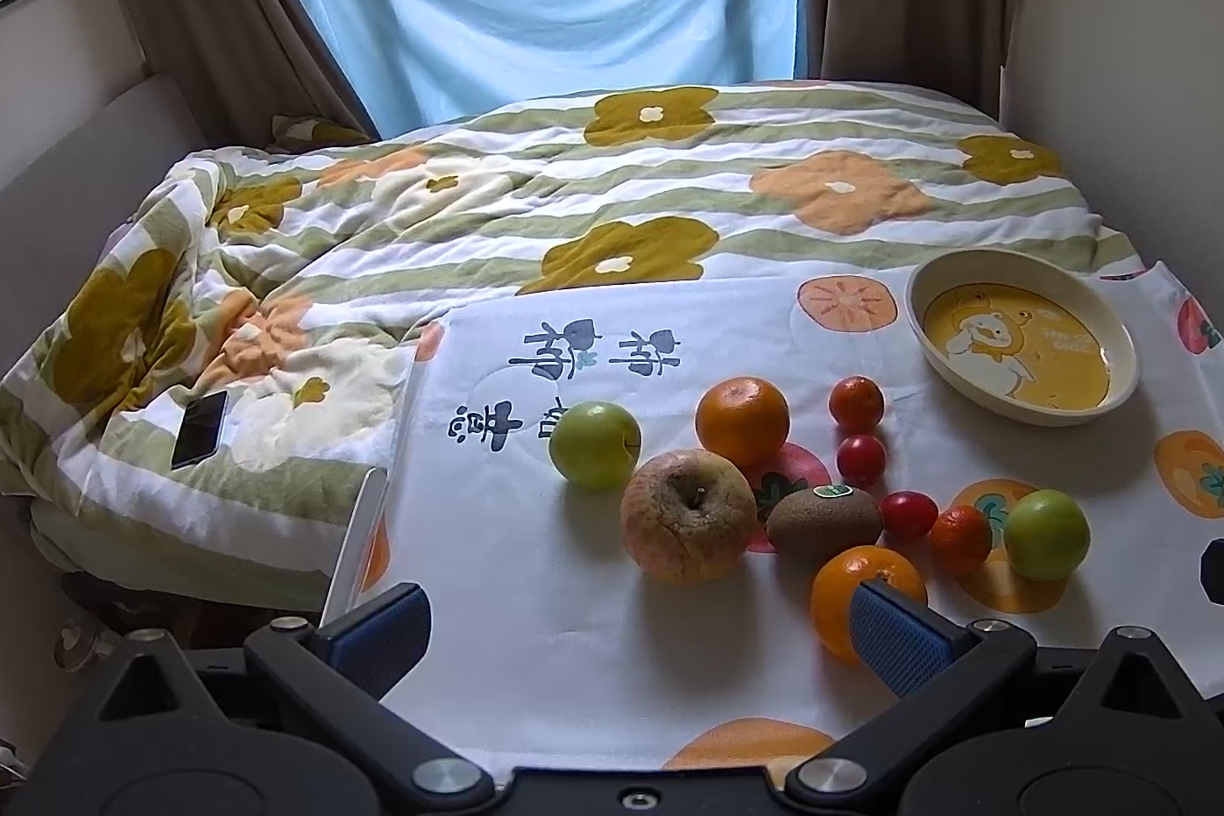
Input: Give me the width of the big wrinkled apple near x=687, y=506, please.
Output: 7.0 cm
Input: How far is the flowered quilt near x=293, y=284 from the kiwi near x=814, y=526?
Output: 101.2 cm
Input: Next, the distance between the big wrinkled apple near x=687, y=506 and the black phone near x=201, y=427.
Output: 78.2 cm
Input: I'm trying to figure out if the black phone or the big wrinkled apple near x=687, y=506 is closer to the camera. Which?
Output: The big wrinkled apple
